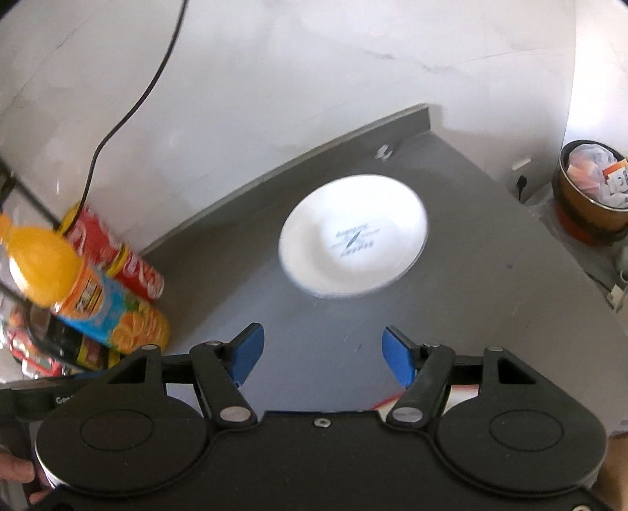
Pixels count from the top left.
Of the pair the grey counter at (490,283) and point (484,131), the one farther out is point (484,131).
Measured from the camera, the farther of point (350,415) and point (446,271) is point (446,271).
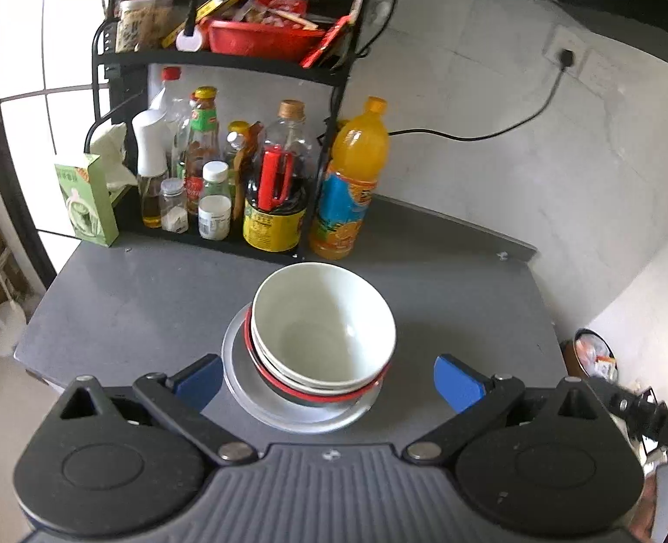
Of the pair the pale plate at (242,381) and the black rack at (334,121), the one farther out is the black rack.
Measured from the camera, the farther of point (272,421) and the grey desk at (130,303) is the grey desk at (130,303).
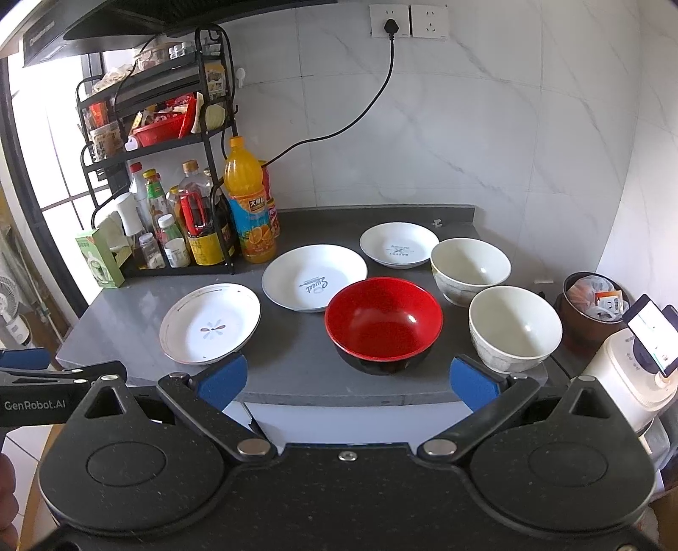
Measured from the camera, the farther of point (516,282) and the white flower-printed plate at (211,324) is point (516,282).
